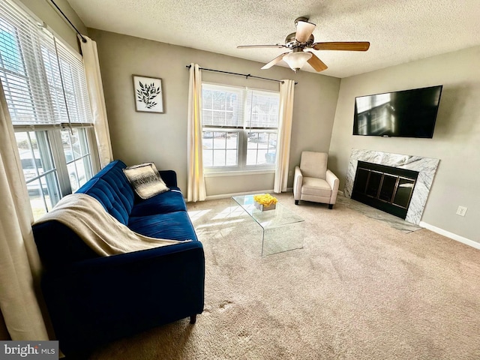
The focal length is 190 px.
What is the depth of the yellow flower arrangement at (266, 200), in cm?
237.3
